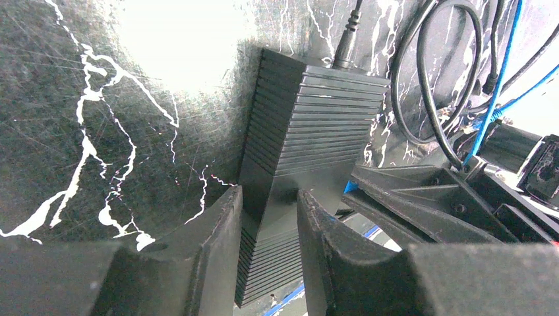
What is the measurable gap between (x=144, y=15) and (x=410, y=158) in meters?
0.28

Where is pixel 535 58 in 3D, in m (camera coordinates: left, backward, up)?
(-0.370, -0.399, 0.144)

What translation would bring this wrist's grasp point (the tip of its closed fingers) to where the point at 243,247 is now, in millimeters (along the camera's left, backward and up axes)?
(14, -2, -29)

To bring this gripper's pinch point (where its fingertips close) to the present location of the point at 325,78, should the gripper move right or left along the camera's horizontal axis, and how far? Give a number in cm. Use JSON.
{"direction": "right", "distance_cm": 2.4}

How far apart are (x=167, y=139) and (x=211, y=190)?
0.04 meters

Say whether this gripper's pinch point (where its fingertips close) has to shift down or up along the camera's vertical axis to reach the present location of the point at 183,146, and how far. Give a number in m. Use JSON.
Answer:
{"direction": "up", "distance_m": 0.024}

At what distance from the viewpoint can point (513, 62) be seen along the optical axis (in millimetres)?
359

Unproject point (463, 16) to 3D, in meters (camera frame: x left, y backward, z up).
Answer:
(-0.151, -0.224, 0.115)

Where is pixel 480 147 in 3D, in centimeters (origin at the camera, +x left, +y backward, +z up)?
(-29.7, -40.7, 2.0)

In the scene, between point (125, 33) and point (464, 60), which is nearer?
point (125, 33)

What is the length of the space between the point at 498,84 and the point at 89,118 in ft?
1.27

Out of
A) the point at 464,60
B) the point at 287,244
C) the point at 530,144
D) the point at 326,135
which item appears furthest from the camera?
the point at 530,144

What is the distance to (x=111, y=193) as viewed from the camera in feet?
0.37

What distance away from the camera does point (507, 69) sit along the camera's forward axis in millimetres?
358

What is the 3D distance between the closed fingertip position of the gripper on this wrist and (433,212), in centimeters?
9.9

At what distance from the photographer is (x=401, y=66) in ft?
0.66

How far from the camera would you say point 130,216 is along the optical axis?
0.403 ft

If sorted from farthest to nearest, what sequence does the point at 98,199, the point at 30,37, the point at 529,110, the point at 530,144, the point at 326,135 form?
the point at 529,110 → the point at 530,144 → the point at 326,135 → the point at 98,199 → the point at 30,37

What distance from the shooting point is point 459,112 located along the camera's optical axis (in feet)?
1.00

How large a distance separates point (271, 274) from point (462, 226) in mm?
112

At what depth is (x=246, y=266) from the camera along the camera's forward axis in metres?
0.15

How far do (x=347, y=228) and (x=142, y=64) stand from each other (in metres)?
0.09

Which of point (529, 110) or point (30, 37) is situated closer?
point (30, 37)

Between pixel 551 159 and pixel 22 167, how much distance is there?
498 mm

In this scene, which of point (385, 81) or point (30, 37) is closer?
point (30, 37)

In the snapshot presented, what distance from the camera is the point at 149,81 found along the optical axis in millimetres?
102

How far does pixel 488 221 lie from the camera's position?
16.6cm
